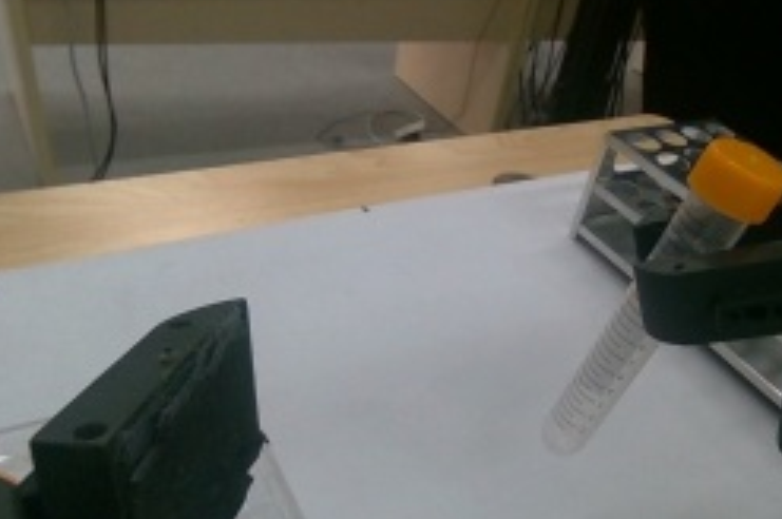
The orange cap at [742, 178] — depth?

Roughly 6.1 in

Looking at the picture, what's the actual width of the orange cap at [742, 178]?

Roughly 0.8 in

